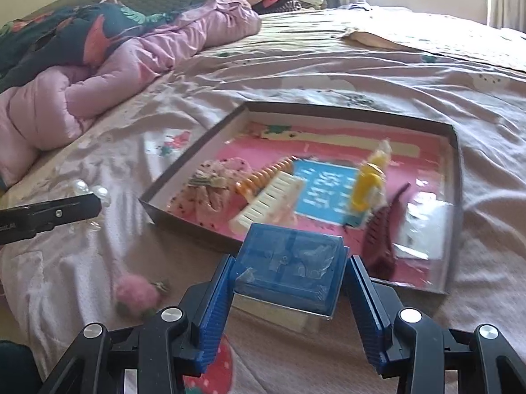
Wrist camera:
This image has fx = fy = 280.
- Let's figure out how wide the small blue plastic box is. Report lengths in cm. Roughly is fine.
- I'd put it at 4 centimetres.
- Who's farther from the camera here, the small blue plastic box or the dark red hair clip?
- That would be the dark red hair clip.
